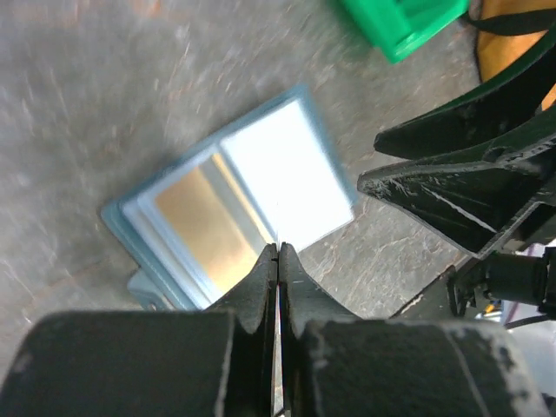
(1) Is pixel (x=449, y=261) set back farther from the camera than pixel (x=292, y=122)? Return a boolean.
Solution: True
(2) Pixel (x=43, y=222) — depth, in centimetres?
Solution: 17.3
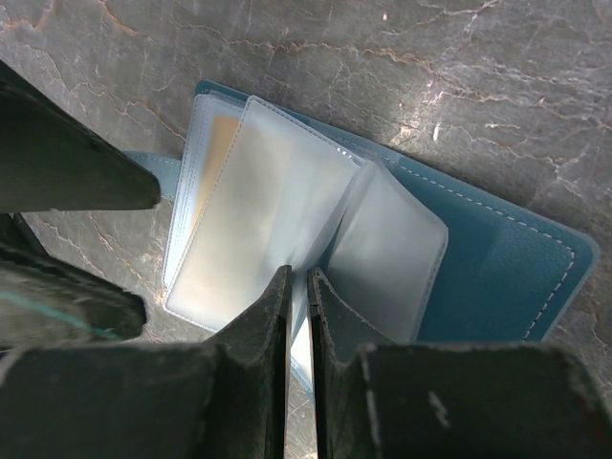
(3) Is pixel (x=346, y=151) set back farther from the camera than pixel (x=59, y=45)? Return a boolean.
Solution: False
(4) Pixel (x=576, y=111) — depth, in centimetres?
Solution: 10.2
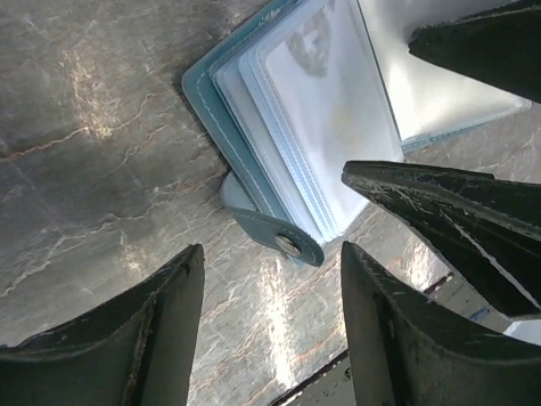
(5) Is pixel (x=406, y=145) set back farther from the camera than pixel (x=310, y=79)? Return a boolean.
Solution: True
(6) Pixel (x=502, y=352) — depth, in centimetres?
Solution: 6.1
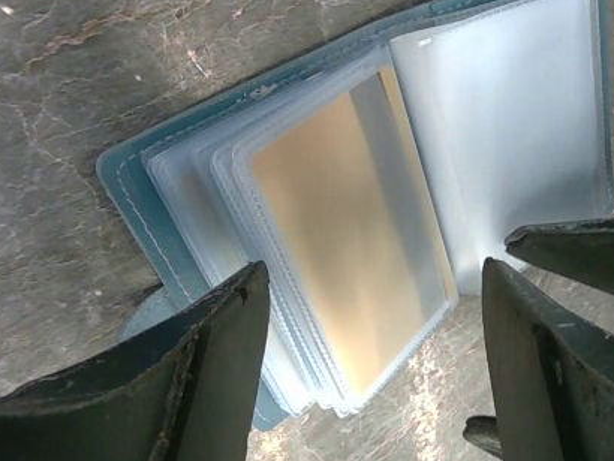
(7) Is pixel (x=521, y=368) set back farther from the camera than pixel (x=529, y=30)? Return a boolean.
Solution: False
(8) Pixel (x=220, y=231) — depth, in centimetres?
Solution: 15.3
